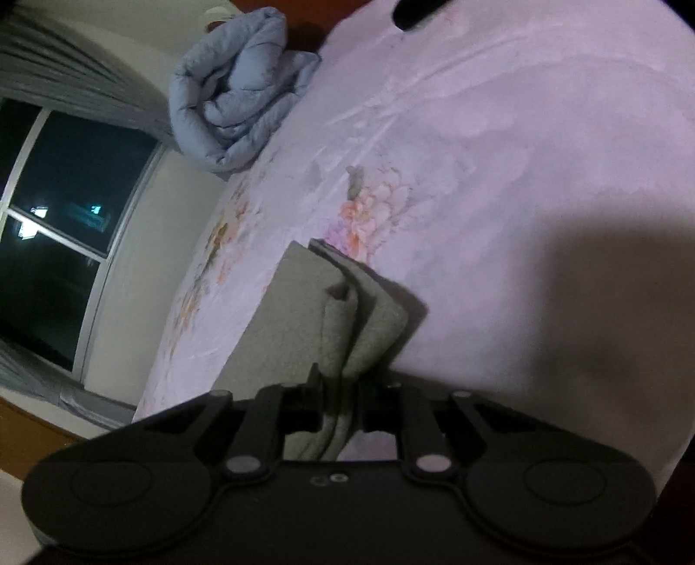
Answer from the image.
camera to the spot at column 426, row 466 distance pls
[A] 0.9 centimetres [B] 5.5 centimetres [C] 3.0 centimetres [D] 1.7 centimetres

[B] 5.5 centimetres

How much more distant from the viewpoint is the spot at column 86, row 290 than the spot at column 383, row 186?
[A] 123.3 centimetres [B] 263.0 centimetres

[A] 123.3 centimetres

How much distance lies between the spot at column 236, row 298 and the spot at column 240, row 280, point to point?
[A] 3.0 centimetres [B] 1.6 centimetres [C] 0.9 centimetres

[A] 3.0 centimetres

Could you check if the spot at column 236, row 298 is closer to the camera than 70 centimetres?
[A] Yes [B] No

[A] Yes

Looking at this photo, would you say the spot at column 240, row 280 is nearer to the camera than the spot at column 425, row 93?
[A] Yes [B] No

[B] No

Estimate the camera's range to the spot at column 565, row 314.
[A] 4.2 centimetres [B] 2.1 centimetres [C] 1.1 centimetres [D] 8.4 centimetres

[D] 8.4 centimetres

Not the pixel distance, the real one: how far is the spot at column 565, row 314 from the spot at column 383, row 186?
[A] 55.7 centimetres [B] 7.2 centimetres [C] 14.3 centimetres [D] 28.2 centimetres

[C] 14.3 centimetres

